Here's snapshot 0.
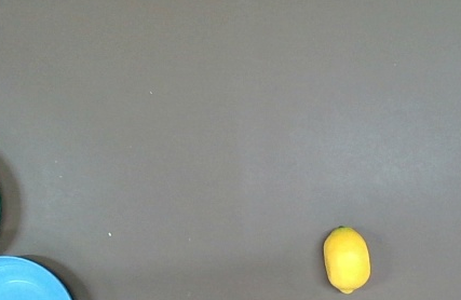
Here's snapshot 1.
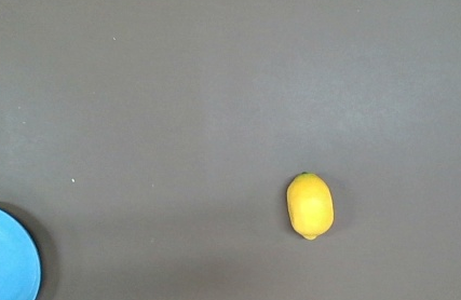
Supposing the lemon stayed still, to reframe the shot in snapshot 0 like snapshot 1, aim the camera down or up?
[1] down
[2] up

1

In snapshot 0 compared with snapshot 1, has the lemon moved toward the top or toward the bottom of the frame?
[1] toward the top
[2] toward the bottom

2

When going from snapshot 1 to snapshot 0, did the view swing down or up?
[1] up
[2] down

1

